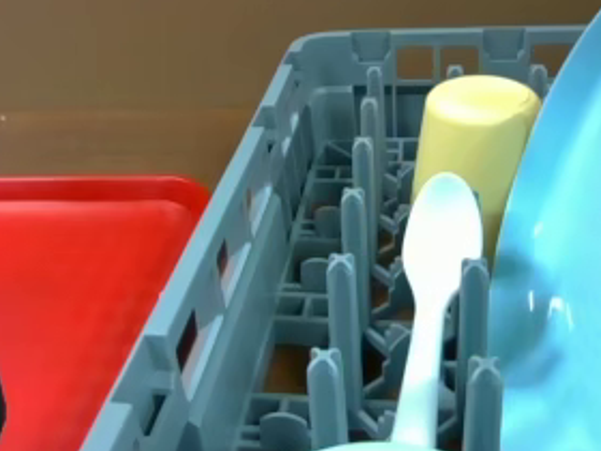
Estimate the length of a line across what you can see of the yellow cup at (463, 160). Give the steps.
Physical size: about 4.5 cm
Edges: (419, 147), (513, 175)
Apparent size = sqrt((513 - 419)^2 + (175 - 147)^2) = 98 px
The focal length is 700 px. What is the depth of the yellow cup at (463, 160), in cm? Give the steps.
Depth = focal length * physical size / apparent size = 700 * 4.5 / 98 = 32.1 cm
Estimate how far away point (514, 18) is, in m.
0.591
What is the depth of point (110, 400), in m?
0.187
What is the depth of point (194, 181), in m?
0.491
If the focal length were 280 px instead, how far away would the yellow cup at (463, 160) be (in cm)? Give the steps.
Depth = focal length * physical size / apparent size = 280 * 4.5 / 98 = 12.9 cm
